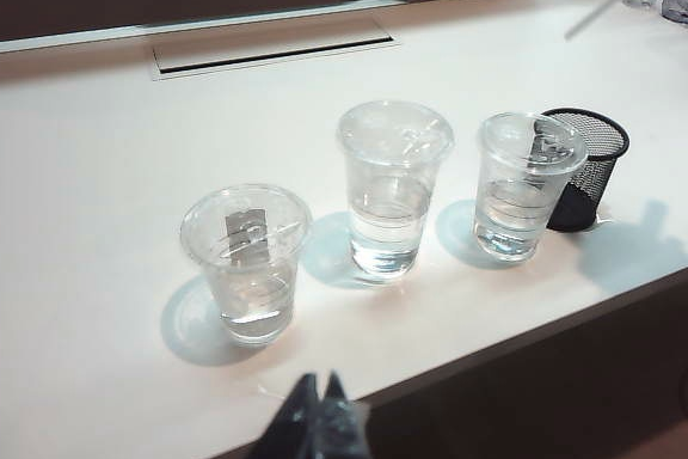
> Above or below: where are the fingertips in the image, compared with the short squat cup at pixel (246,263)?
In the image, the fingertips are below the short squat cup at pixel (246,263).
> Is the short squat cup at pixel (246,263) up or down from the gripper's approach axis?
In the end effector's frame, pointing straight at the short squat cup at pixel (246,263) requires the gripper to move down.
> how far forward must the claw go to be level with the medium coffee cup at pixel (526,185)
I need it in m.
0.335 meters ahead.
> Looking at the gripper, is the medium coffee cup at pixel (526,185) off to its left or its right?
Going by the photo, right.
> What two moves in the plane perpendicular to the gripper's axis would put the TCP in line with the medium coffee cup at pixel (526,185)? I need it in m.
Shift 0.135 meters to the right and 0.148 meters down.
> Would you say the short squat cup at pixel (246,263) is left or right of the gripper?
Easy: left.
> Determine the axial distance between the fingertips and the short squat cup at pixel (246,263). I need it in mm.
Still 242 millimeters.
